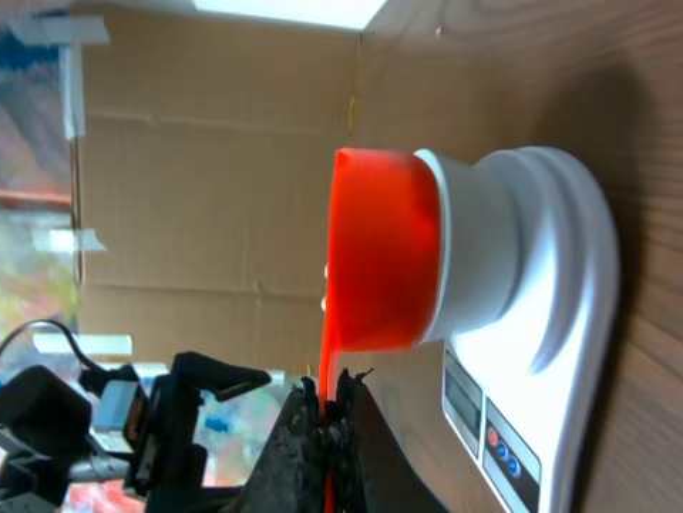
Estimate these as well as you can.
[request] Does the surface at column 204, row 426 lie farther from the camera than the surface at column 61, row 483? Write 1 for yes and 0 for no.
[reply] 1
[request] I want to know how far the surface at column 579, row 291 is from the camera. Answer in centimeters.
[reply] Its depth is about 22.5 centimeters.
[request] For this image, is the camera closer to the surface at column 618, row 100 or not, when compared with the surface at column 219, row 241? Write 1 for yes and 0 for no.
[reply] 1
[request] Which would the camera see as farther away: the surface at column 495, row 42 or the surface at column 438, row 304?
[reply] The surface at column 495, row 42, it's more distant.
